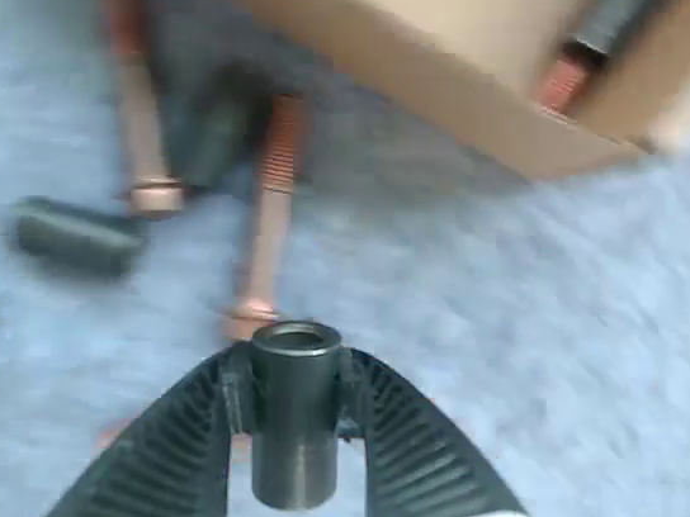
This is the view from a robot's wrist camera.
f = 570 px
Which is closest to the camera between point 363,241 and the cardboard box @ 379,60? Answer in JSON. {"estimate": "cardboard box @ 379,60"}
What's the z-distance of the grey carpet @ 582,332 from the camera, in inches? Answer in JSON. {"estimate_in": 7.1}
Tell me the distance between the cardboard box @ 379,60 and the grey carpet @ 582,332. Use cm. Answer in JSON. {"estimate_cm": 10.3}
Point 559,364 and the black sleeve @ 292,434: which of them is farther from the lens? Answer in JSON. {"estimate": "point 559,364"}
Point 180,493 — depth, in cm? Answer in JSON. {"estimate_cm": 8.5}
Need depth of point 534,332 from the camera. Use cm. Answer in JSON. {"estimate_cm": 17.9}
